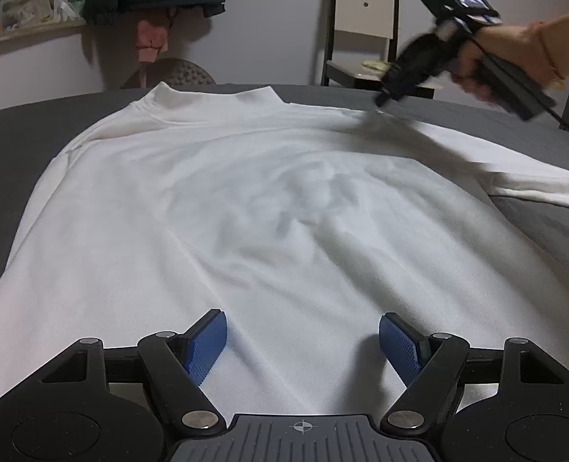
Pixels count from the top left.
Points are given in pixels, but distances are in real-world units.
How far are point (380, 270) and point (554, 349) from each other? Tell me briefly.
About 4.5 inches apart.

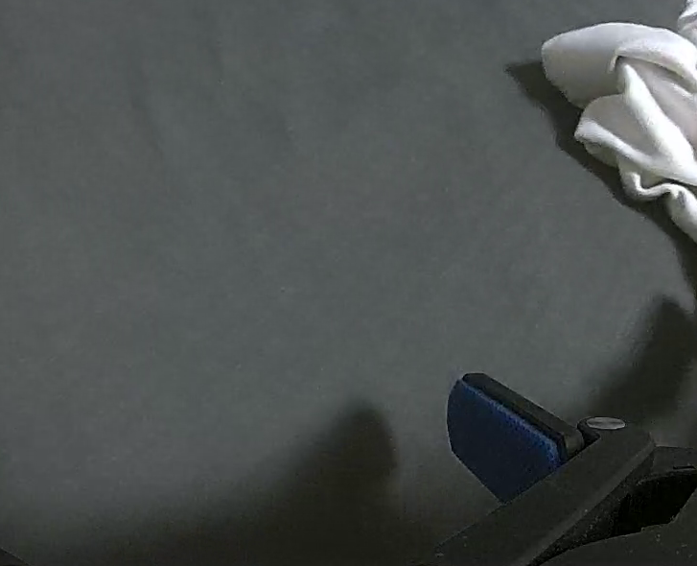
How far are point (478, 436) and point (373, 221) from each other? Tell me briefly.
About 3.8 inches apart.

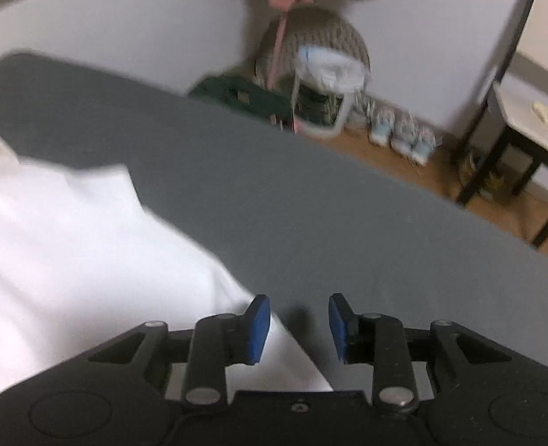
How far are point (427, 13) and point (237, 64) from each other? Tell me briefly.
About 31.5 inches apart.

